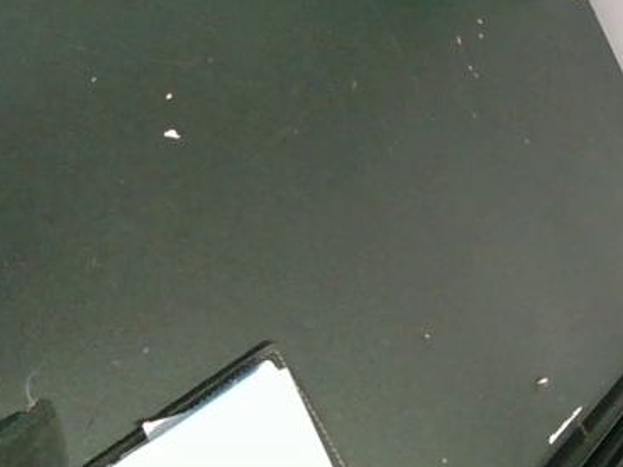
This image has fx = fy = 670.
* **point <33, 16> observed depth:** 26.0 cm.
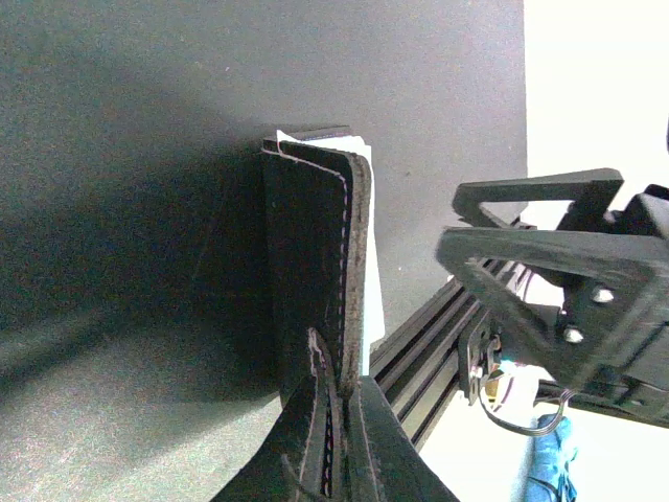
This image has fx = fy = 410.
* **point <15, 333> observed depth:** 9.3 cm.
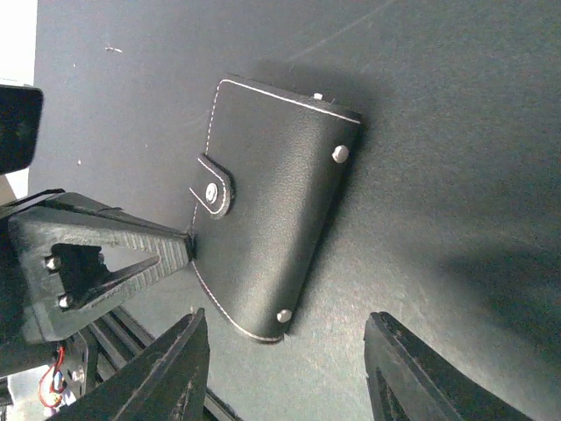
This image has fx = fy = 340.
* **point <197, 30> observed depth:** 21.3 cm.
